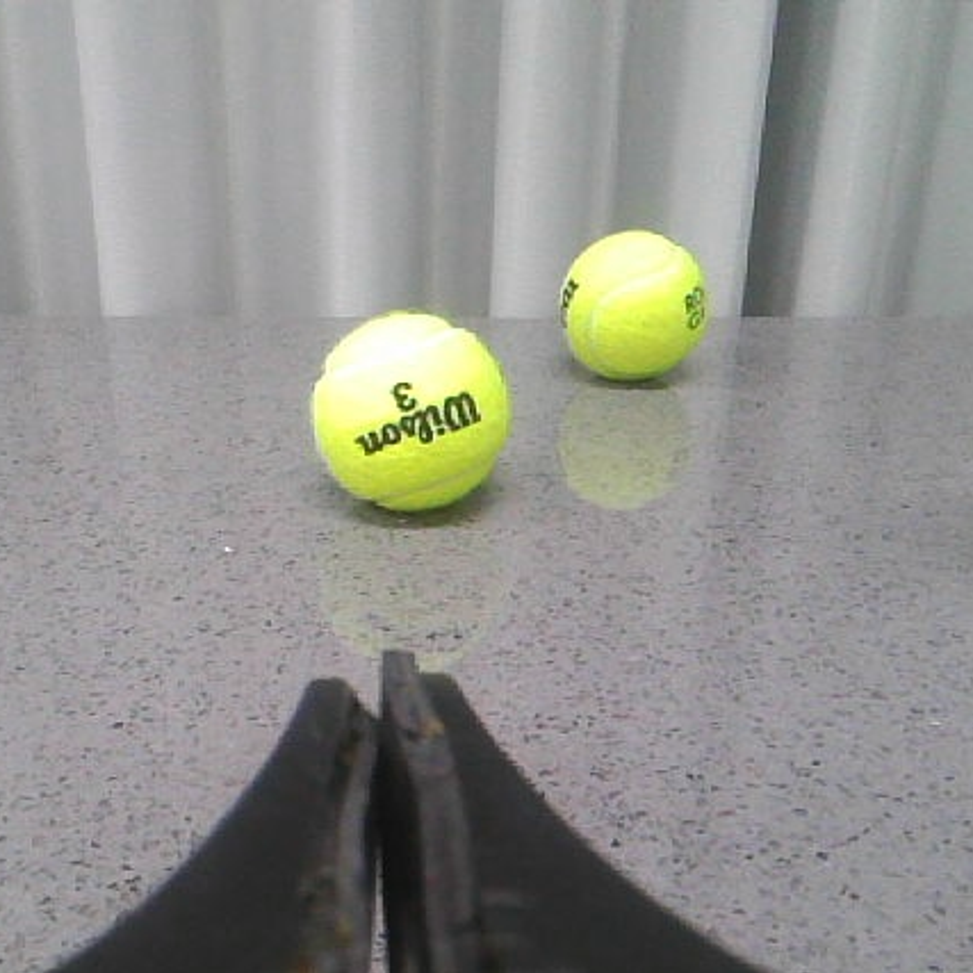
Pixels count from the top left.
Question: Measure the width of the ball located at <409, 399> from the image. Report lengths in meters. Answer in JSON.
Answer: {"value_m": 0.065}

